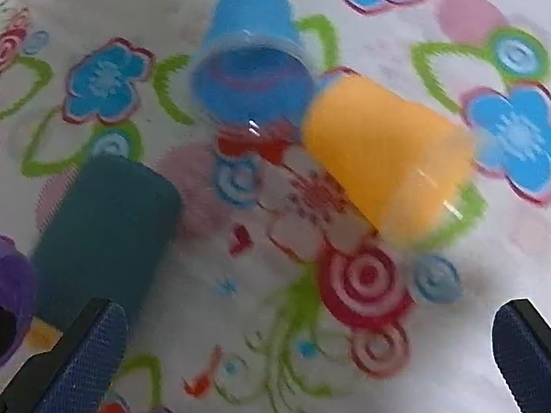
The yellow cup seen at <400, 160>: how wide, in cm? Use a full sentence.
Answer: To fit around the yellow cup seen at <400, 160>, the fingers should spread 5.8 centimetres.
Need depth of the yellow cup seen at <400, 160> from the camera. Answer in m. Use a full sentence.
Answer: From where the picture was taken, the yellow cup seen at <400, 160> is about 0.206 metres away.
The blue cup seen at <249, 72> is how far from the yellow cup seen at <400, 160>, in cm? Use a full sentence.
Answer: The distance of the yellow cup seen at <400, 160> from the blue cup seen at <249, 72> is about 11.5 centimetres.
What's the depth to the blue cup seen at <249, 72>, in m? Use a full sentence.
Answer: Measured from the camera, the blue cup seen at <249, 72> is 0.275 metres away.
